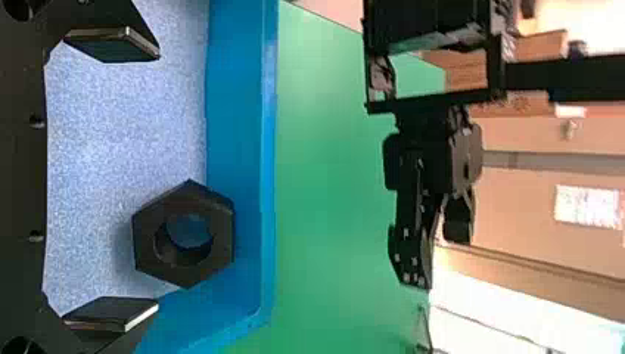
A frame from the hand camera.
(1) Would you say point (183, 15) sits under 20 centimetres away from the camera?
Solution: No.
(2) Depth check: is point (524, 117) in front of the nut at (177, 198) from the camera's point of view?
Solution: No.
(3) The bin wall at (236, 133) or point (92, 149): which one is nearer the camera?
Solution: Point (92, 149).
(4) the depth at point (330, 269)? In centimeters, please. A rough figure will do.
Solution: 59 centimetres.
